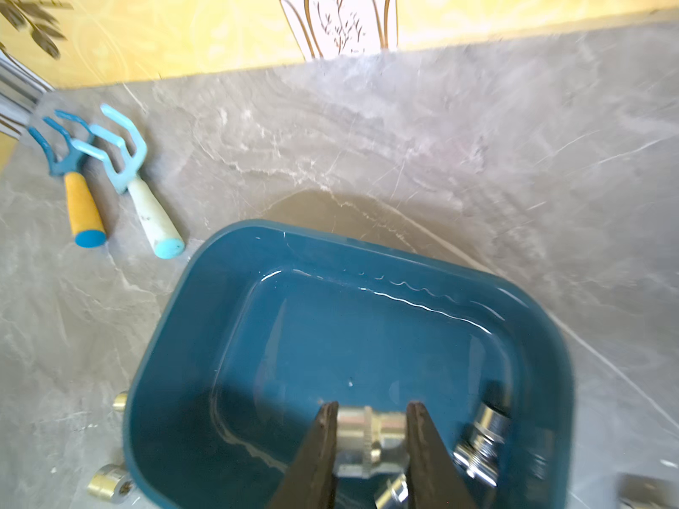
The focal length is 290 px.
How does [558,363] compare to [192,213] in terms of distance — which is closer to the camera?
[558,363]

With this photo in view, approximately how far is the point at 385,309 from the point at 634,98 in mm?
277

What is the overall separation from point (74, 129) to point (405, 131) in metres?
0.456

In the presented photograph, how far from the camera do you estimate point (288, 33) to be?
0.339m

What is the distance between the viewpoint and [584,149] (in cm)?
22.4

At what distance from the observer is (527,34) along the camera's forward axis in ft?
0.931

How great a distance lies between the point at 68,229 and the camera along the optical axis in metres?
0.364

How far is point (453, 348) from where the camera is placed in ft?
0.669

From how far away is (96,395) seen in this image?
0.917ft

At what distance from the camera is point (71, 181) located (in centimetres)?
35.6

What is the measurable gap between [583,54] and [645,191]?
0.146 metres

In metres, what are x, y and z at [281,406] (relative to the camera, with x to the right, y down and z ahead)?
(-0.044, 0.110, 0.226)

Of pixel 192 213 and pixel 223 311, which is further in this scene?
pixel 192 213

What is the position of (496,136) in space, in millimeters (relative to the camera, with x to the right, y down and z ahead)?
(144, -100, 251)

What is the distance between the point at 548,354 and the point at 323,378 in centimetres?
15.2

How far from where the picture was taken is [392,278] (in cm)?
20.5

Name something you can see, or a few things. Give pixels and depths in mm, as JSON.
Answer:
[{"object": "dark teal storage box", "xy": [163, 351], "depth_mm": 204}, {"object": "shiny metal socket", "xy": [368, 430], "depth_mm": 83}]

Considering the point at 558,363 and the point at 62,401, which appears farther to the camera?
the point at 62,401
